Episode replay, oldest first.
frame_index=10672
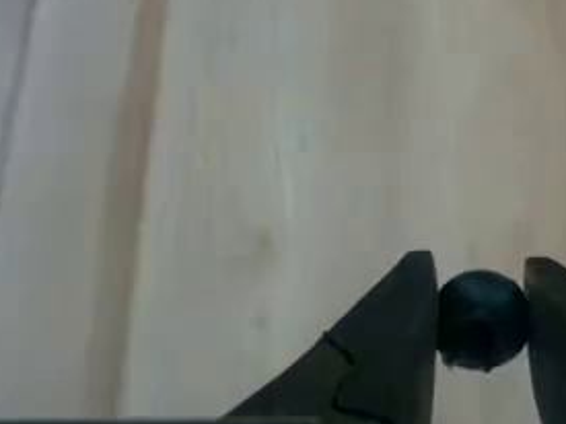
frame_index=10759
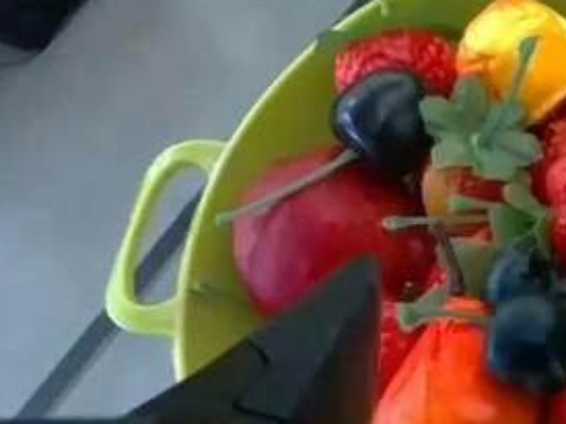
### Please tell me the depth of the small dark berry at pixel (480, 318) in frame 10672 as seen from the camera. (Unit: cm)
9.5 cm or so.

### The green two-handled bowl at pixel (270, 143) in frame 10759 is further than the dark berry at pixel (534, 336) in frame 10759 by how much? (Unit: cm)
Depth difference is 7.3 cm.

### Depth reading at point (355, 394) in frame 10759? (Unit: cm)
8.6 cm.

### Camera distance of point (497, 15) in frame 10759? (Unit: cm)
It's about 14.4 cm away.

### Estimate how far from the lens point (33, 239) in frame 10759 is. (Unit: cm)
It's roughly 211.4 cm from the lens.

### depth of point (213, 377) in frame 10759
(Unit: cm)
Depth: 6.9 cm.

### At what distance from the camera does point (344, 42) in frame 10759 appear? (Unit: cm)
About 17.4 cm from the camera.

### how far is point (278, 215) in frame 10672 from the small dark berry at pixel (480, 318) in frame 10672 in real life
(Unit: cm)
About 9.4 cm.

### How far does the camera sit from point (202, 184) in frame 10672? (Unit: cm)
That's 19.3 cm.

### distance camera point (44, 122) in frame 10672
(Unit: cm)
About 21.2 cm.

